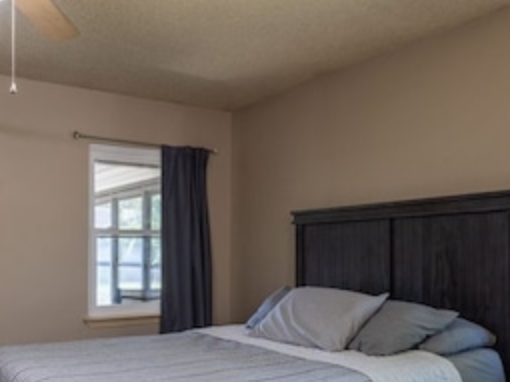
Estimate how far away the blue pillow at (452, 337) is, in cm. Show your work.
Edges: (418, 349), (492, 333)
Actual size ~ 36.0 cm
Size in the image = sqrt((492 - 418)**2 + (349 - 333)**2) = 76 px
Focal length ~ 580 px
Depth = focal length * actual size / size in the image = 580 * 36.0 / 76 = 274.7 cm
